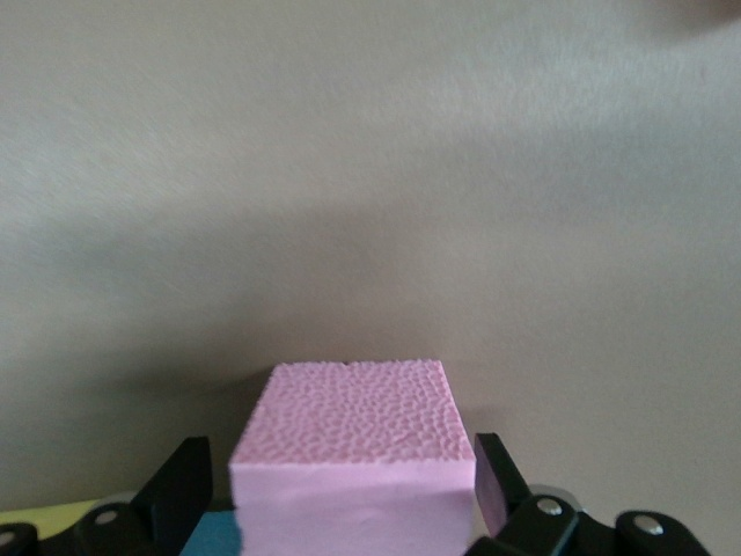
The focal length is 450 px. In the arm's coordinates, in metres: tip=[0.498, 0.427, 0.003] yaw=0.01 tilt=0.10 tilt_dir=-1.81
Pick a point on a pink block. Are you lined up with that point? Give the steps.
Pink block: pixel (353, 430)
Going straight down, the gripper lands at: (345, 429)
Gap right in the picture ≈ 0.006 m
Gap up in the picture ≈ 0.028 m
Picture right, in the arm's axes = (cos(yaw), sin(yaw)) = (cos(0.01), sin(0.01)) = (1.000, 0.010)
Picture up, in the arm's axes = (-sin(yaw), cos(yaw)) = (-0.010, 1.000)
Move = gap right × picture right + gap up × picture up = 0.006 × (1.000, 0.010) + 0.028 × (-0.010, 1.000) = (0.006, 0.028) m
Goal = tip + move = (0.498, 0.427) + (0.006, 0.028) = (0.504, 0.455) m
Distance to move = √(0.006² + 0.028²) = 0.029 m
Lined up (within 0.02 m)? 0.029 ≥ 0.02, so no
